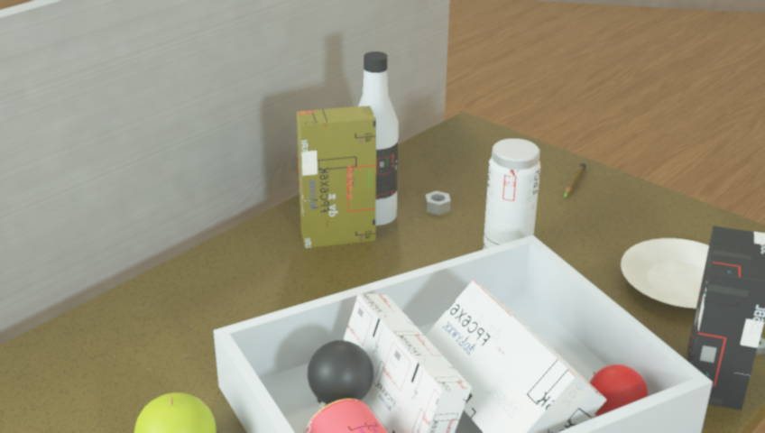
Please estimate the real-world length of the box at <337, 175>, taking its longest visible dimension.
0.18 meters end to end.
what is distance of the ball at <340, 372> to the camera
About 1.00 meters.
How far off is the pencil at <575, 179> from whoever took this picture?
It's 1.48 meters away.
